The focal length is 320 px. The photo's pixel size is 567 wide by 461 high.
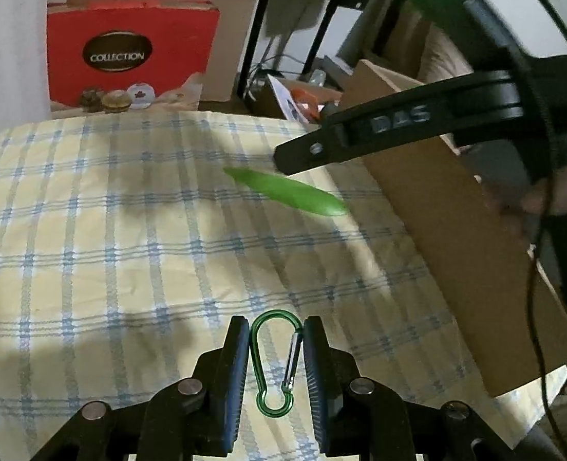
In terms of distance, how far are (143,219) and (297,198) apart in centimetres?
12.5

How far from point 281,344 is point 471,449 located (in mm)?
137

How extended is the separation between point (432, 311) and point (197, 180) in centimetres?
21.6

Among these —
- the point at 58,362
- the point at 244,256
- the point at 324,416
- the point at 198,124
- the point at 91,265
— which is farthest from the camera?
the point at 198,124

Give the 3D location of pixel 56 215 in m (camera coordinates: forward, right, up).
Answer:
(0.174, -0.152, 0.012)

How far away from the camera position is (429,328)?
0.225 meters

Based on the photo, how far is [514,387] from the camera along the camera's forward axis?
0.595ft

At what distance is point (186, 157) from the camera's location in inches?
9.67

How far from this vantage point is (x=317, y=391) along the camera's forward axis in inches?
3.12

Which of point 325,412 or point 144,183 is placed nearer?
point 325,412

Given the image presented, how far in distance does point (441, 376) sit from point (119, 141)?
317 mm

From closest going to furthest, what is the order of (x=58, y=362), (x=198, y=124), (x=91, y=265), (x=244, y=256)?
(x=58, y=362) → (x=91, y=265) → (x=244, y=256) → (x=198, y=124)

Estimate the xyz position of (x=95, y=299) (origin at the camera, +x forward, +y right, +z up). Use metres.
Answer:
(0.152, -0.105, -0.037)

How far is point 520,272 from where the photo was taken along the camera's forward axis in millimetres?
178

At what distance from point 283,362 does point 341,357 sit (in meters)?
0.084

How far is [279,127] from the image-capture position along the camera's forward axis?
0.327 m

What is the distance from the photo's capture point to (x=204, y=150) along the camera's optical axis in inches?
10.19

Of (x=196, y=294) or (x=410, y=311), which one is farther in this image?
(x=410, y=311)

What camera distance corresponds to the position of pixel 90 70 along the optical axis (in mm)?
409

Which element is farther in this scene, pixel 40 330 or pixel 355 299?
pixel 355 299

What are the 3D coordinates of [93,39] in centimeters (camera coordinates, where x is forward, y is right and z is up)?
(36.9, -29.6, 30.9)

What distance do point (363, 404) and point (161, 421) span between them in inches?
1.95

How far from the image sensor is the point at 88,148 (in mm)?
217
